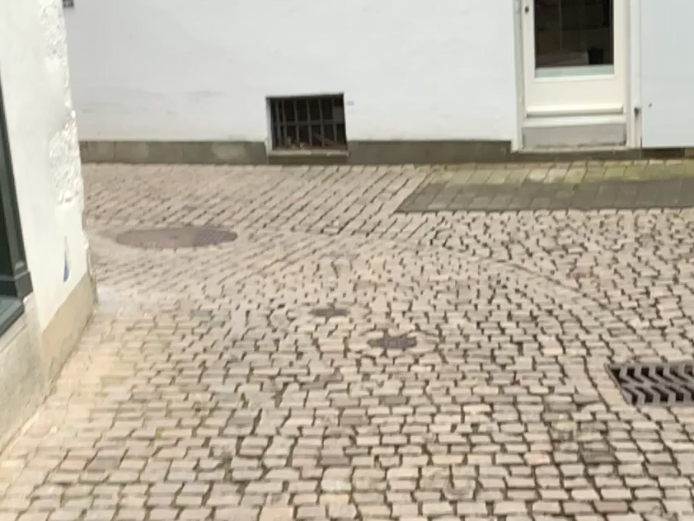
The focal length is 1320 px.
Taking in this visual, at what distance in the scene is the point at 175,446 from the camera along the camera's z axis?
4330 millimetres

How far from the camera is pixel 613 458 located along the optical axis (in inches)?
161

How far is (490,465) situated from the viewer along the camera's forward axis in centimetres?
406

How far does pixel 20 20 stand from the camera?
4779 millimetres

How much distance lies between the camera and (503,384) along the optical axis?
4.88 metres

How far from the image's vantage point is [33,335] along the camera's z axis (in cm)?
475

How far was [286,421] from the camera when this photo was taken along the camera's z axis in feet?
14.9

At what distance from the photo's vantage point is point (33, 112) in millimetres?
4870
